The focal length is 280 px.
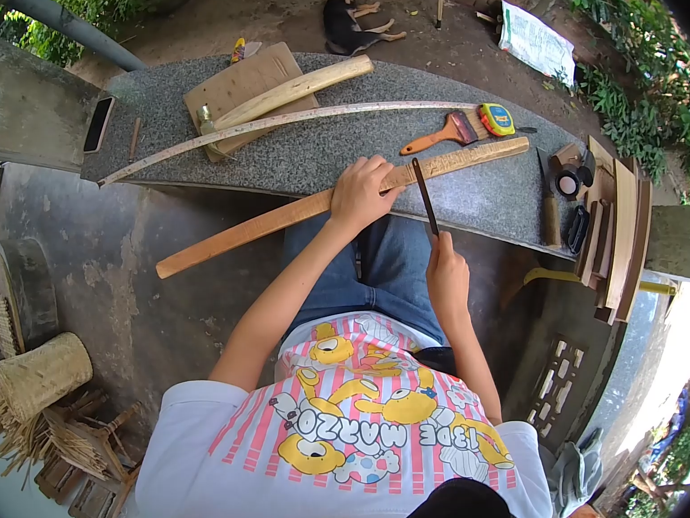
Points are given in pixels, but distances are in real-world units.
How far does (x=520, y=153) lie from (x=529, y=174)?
0.048 metres

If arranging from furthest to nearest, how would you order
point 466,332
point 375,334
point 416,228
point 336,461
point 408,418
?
point 416,228 → point 375,334 → point 466,332 → point 408,418 → point 336,461

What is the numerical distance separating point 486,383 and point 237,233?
0.476 metres

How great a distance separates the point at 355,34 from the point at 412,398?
182.3cm

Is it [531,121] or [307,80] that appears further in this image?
[531,121]

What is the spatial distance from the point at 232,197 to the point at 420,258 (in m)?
0.789

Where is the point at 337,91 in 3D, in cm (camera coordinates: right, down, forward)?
(-1.0, -31.0, 44.0)

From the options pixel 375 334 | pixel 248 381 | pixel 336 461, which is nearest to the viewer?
pixel 336 461

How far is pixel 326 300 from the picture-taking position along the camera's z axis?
506mm

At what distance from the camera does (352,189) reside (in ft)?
1.304

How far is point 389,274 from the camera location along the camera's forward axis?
53.6 centimetres

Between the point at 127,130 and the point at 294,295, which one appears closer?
the point at 294,295

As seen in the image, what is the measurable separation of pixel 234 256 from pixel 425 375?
923 mm

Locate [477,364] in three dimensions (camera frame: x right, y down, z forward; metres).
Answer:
(0.208, 0.162, 0.369)

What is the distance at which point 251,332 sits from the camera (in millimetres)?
356

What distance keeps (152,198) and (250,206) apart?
0.523 meters

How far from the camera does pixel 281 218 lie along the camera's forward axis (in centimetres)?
42.8

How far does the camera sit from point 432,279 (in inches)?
14.99

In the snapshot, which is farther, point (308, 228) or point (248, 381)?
point (308, 228)

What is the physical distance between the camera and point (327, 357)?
364mm

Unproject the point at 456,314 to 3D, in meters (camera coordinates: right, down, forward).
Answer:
(0.160, 0.079, 0.366)

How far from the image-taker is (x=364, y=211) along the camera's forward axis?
0.401 meters

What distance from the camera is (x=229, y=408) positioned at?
0.237m
